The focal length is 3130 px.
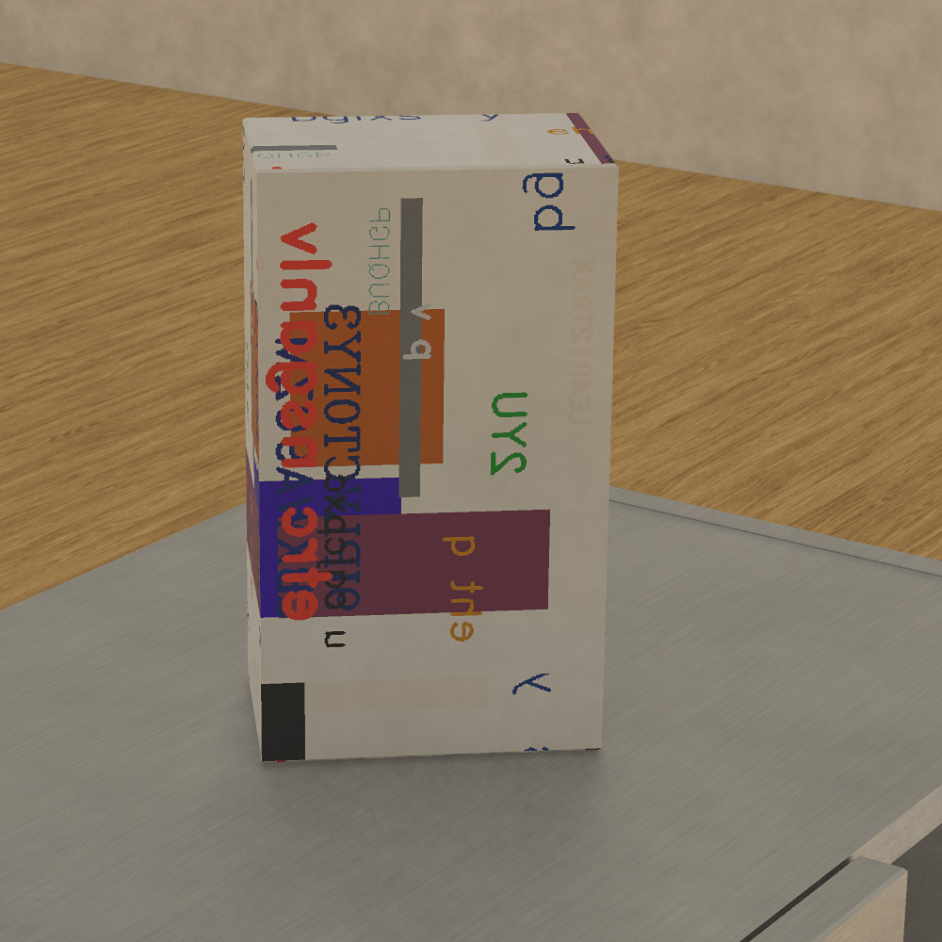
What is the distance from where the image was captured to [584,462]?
32.40 inches

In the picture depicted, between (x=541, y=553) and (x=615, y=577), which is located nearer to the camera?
(x=541, y=553)

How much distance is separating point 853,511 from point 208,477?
2.025ft

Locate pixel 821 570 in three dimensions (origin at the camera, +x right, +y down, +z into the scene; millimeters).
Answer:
(110, 31, 985)

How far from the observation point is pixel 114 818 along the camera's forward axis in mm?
806

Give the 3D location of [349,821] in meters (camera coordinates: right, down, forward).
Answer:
(-0.031, 0.090, 0.806)

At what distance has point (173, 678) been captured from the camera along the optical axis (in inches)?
35.21

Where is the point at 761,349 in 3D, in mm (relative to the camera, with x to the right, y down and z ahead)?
(320, -133, 3447)

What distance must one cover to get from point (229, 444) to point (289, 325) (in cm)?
231.9

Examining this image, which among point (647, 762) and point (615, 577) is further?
point (615, 577)

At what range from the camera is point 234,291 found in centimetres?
364.2

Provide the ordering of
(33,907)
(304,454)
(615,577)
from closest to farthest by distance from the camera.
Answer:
(33,907)
(304,454)
(615,577)

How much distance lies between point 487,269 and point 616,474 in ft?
7.360

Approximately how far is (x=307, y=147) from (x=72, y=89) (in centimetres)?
393.9

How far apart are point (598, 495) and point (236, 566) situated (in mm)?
189

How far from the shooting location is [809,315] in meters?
3.581

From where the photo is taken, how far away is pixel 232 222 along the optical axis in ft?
12.938

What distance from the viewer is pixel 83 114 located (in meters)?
4.523

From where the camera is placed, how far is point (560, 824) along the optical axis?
31.74 inches

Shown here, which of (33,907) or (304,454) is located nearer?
(33,907)

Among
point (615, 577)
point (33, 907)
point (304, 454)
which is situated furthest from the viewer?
point (615, 577)

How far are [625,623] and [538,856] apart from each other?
0.533 ft

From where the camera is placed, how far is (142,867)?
30.70 inches
